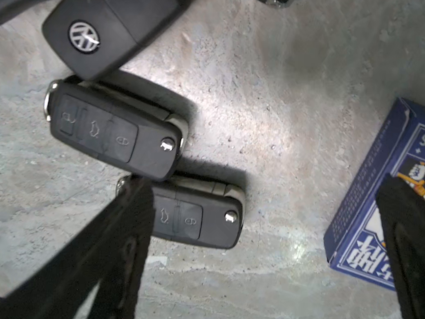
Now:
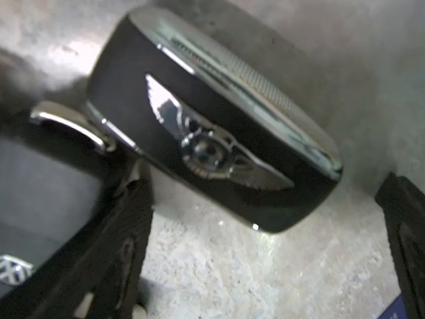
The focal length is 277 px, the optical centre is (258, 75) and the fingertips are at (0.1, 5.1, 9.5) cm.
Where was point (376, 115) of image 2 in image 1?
out of view
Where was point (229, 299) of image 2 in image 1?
[252, 120]
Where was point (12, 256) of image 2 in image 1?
[91, 25]
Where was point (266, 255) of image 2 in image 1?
[278, 69]
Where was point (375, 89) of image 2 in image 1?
out of view
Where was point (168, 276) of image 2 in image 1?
[204, 94]
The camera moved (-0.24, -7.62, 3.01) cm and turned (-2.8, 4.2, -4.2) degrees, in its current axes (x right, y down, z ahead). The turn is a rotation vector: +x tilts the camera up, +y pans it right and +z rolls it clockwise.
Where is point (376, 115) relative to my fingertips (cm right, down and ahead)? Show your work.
Same point in image 1: out of view, so can't triangulate
Estimated depth ≈ 8.8 cm
Right of the camera = (x − centre x) × depth ÷ focal length = (376 − 258) × 8.8 ÷ 277 = 3.7 cm
Down from the camera = (y − centre y) × depth ÷ focal length = (115 − 75) × 8.8 ÷ 277 = 1.3 cm
From the fingertips = (right, down, depth) − fingertips = (3.7, 1.3, 8.8) − (0.1, 5.1, 9.5) = (3.6, -3.8, -0.7) cm
Between the fingers? no
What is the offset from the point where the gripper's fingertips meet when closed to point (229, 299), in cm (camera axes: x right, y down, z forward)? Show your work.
Same point in image 1: (252, 120)
Lens distortion: small
With the camera's turn undone = (252, 120) rotated by (2.8, -4.2, 4.2) degrees = (229, 105)
Parallax in y = 105 − 299 = -194 px
Pixels from centre = 105 − 75 = 30 px
Depth = (focal length × move down − pixels from centre × move ahead) ÷ parallax = (277 × (-7.62) − 30 × 3.01) ÷ (-194) = (-2110.74 − 90.3) ÷ (-194) = -2201.04 ÷ (-194) = 11.3 cm
Right of the camera ≈ -1.2 cm
Down from the camera ≈ 8.6 cm
From the fingertips = (right, down, depth) − fingertips = (-1.2, 8.6, 11.3) − (0.1, 5.1, 9.5) = (-1.3, 3.5, 1.8) cm
Between the fingers? no
